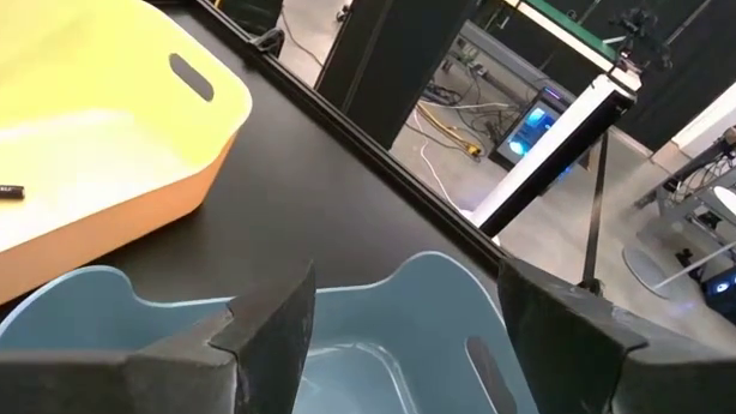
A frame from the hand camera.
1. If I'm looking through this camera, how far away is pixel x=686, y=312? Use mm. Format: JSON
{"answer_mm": 2368}
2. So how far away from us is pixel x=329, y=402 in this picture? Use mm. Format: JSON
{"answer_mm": 311}
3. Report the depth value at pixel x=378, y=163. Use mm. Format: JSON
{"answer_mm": 569}
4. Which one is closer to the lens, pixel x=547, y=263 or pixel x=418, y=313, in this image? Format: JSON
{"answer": "pixel x=418, y=313"}
